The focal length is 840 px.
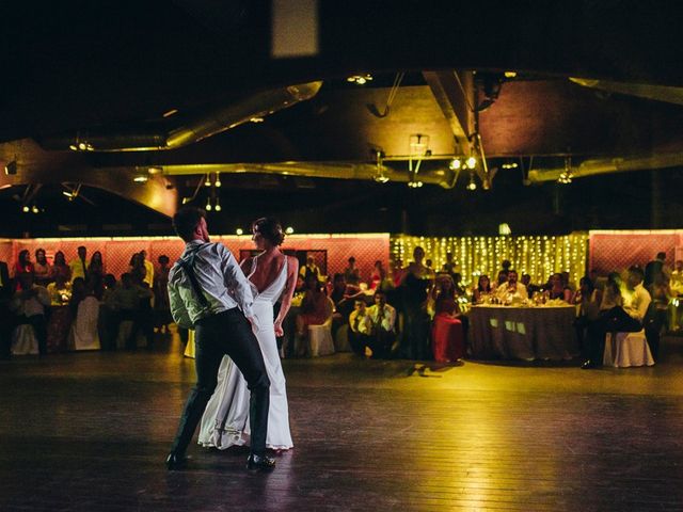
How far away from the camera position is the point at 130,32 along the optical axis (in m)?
7.90

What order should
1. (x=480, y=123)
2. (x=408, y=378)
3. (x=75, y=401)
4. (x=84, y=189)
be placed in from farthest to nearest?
(x=84, y=189)
(x=480, y=123)
(x=408, y=378)
(x=75, y=401)

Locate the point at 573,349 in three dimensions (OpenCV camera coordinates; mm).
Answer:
(3090, 1243, 11219)

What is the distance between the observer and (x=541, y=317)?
11.0 meters

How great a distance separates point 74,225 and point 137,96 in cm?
1305

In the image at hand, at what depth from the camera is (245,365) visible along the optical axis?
4.86 m

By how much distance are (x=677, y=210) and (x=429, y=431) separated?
13.0m

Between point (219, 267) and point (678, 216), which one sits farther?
point (678, 216)

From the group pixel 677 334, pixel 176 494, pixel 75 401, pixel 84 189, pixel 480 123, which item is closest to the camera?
pixel 176 494

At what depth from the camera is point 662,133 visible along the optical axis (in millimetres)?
11133

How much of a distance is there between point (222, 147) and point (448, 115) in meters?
4.20

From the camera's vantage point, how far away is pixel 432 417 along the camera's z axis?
260 inches

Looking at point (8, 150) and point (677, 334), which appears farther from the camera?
point (677, 334)

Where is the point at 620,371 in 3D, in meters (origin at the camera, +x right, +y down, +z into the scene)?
(3.22, 1.33, 9.71)

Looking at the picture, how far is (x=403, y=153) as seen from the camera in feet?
39.3

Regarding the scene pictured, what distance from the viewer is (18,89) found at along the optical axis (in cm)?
828

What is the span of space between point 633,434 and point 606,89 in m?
3.75

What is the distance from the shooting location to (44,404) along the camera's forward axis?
7352 mm

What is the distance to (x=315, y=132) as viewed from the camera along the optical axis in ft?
39.7

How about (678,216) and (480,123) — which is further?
(678,216)

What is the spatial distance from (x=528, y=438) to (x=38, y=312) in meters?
8.34

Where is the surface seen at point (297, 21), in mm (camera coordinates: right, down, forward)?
(-372, -1967, 7078)

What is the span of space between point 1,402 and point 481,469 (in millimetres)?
4635
